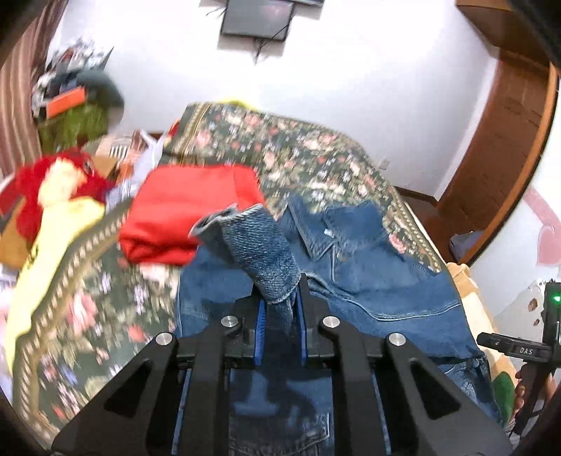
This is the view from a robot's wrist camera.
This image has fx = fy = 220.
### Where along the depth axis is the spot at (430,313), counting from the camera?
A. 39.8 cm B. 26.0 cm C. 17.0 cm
B. 26.0 cm

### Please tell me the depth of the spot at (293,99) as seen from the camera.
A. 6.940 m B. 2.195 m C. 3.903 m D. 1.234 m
D. 1.234 m

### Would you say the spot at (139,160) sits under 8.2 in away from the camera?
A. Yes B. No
B. No

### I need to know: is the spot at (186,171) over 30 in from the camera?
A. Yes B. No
B. No

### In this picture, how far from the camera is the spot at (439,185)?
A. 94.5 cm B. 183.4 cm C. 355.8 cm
B. 183.4 cm

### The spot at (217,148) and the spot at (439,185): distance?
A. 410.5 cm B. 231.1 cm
B. 231.1 cm

